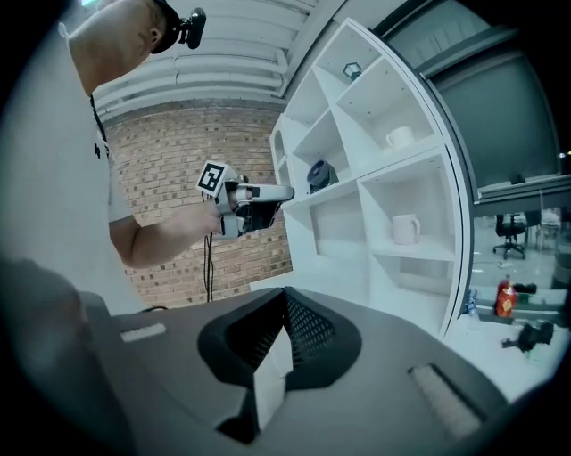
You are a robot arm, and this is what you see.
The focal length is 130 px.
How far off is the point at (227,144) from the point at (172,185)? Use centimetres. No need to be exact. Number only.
58
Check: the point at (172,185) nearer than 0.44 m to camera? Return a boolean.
False
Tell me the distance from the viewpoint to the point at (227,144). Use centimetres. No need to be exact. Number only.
105
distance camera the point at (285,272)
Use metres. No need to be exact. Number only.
1.18
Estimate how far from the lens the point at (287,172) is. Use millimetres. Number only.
997
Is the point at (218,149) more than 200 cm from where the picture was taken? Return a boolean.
False
